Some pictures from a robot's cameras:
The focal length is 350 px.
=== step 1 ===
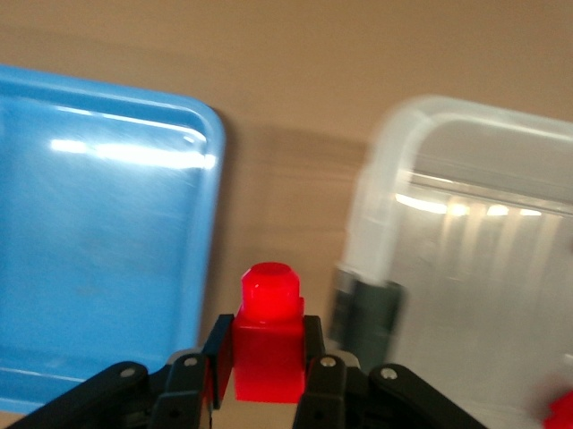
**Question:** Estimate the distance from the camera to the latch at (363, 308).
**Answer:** about 18.9 cm

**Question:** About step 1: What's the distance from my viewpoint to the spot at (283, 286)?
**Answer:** about 14.7 cm

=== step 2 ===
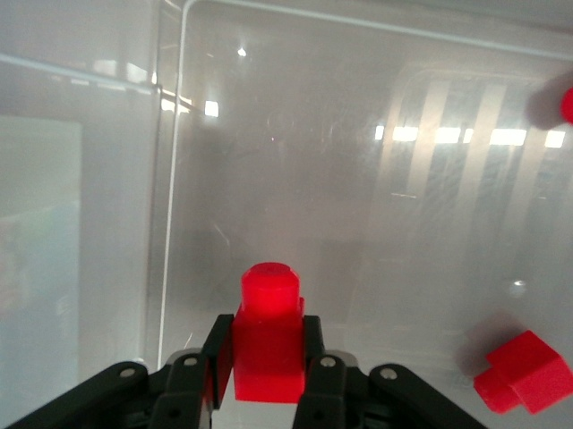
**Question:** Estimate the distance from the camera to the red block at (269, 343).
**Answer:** about 14.5 cm

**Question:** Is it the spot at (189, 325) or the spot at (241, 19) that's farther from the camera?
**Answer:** the spot at (189, 325)

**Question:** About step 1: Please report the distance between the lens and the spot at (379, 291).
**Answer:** about 18.7 cm

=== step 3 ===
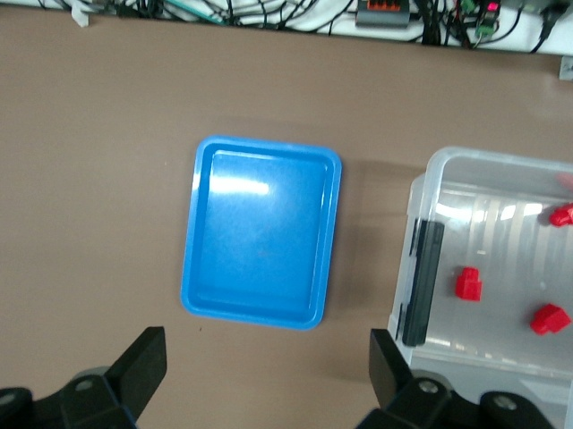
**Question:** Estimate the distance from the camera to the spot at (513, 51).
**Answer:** about 62.5 cm

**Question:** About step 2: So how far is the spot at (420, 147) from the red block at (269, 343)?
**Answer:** about 15.5 cm

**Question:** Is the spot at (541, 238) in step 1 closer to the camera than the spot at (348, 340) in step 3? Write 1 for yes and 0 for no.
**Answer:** 1

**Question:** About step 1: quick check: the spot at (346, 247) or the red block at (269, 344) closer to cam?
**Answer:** the red block at (269, 344)

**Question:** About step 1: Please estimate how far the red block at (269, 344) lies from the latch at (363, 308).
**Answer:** about 6.5 cm

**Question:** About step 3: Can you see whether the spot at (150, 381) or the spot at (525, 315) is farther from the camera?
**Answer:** the spot at (525, 315)

